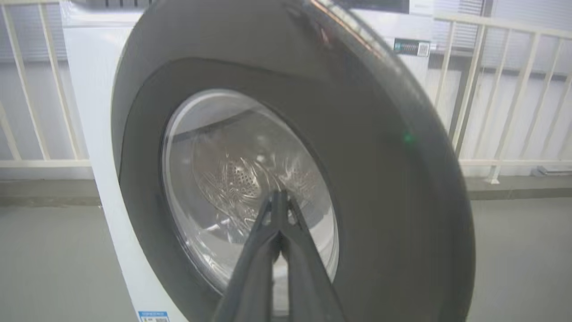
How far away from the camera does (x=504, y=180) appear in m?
1.48

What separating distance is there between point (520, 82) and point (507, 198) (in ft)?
2.37

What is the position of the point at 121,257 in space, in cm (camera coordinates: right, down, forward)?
(-33.4, 17.1, 43.7)

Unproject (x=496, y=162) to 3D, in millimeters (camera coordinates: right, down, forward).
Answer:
(1397, -72, 1408)

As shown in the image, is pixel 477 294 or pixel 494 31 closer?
pixel 477 294

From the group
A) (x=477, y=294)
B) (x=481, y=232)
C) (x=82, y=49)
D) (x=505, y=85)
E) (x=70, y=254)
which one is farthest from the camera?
(x=505, y=85)

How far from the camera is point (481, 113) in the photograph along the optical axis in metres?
1.36

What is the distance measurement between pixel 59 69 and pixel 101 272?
40.70 inches

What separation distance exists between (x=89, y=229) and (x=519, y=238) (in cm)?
201.6

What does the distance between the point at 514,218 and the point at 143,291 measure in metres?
1.71

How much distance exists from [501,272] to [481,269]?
0.07m

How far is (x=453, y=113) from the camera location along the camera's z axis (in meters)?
1.40

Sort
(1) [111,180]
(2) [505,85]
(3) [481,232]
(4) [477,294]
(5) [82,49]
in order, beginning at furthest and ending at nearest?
(2) [505,85], (3) [481,232], (4) [477,294], (1) [111,180], (5) [82,49]

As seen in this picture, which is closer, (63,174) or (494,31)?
(494,31)

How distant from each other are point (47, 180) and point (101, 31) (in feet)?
5.65

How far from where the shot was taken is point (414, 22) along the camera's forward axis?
1.122 ft

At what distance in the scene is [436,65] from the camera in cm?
123.1

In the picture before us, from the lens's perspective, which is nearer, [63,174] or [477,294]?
[477,294]

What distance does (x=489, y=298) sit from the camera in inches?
26.85

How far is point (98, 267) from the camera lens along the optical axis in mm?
782

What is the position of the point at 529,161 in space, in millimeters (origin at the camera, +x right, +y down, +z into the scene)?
(1686, -82, 1443)

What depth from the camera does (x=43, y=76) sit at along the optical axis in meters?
1.05

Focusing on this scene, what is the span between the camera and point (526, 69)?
122.3 cm
